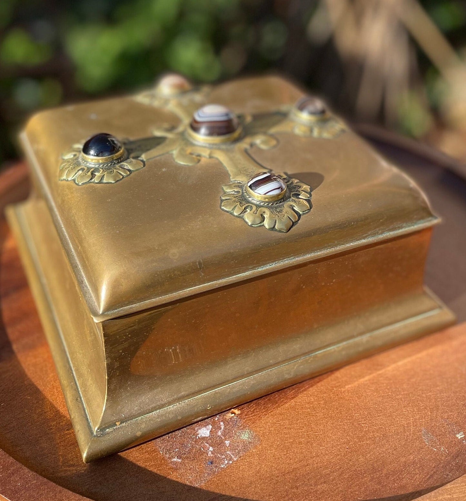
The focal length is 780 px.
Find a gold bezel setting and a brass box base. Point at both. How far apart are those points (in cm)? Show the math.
Gold bezel setting: at (268, 210), depth ≈ 28.1 cm
Brass box base: at (227, 342), depth ≈ 28.7 cm
Offset in the image plane ≈ 5.1 cm
Depth offset = 28.7 − 28.1 = 0.6 cm
Total distance = √(offset in the image plane² + depth offset²) = √(5.1² + 0.6²) = 5.1 cm
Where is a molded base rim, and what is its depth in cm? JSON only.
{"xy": [202, 399], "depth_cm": 28.6}
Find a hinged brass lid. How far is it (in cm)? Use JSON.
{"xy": [199, 197], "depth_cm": 28.6}
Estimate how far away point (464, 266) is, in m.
0.366
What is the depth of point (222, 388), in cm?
29.0
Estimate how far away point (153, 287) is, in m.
0.261
